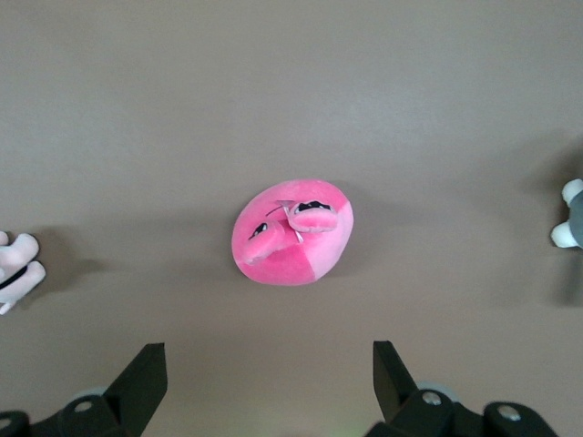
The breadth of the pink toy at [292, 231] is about 17.3 cm.
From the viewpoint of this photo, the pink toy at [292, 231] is 44.0 cm away.
